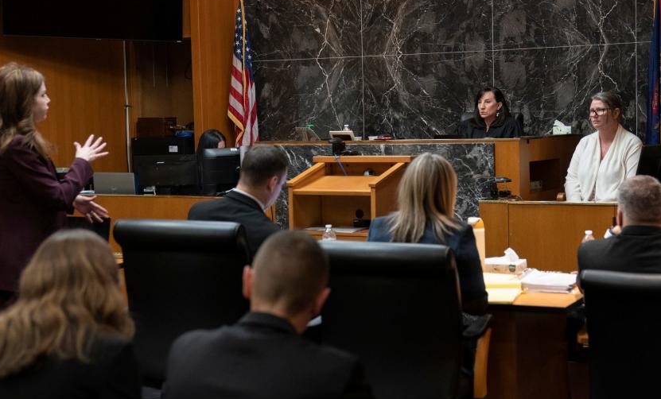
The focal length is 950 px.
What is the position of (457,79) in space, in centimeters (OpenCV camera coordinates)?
(133, -126, 989)

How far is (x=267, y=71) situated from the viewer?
10.8 meters

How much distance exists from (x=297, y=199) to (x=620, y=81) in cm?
389

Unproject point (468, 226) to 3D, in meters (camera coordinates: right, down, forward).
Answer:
(0.51, 0.10, 3.51)

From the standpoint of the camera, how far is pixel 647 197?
11.2ft

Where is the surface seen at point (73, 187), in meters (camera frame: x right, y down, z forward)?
(-1.02, -0.05, 3.76)

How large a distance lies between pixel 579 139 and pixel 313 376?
754cm

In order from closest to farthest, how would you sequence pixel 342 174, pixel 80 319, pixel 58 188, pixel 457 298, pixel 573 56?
pixel 80 319 → pixel 457 298 → pixel 58 188 → pixel 342 174 → pixel 573 56

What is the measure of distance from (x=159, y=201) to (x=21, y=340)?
5322 millimetres

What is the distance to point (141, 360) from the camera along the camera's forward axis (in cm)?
362

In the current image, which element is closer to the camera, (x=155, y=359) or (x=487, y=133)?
(x=155, y=359)

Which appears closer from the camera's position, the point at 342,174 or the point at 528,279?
the point at 528,279

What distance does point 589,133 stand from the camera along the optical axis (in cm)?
925

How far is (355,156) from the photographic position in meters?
7.21

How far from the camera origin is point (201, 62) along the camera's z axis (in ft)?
32.9

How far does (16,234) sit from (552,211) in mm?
3398

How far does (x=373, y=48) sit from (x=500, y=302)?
22.9ft

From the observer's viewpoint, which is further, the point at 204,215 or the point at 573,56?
the point at 573,56

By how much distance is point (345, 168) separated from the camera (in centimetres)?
729

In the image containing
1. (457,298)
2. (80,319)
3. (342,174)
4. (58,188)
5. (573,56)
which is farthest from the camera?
(573,56)

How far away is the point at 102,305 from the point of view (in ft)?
6.93

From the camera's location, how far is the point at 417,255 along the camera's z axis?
3012 millimetres

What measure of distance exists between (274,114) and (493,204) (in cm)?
507
